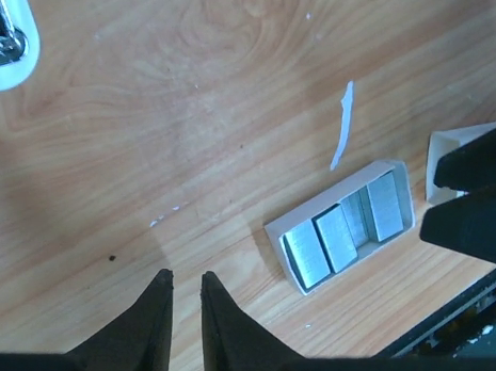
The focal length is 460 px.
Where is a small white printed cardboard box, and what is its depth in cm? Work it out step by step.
Position in the image: (328, 234)
Endpoints: (280, 263), (409, 187)
Size in the image = √((409 − 280)² + (263 − 187)²) = 150 px
Physical size ≈ 6.0 cm
Distance from the camera = focal length × physical size ÷ size in the image = 460 × 6.0 ÷ 150 = 18.4 cm
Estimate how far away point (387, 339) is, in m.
0.22
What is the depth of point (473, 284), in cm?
22.7
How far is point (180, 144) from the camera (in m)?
0.16
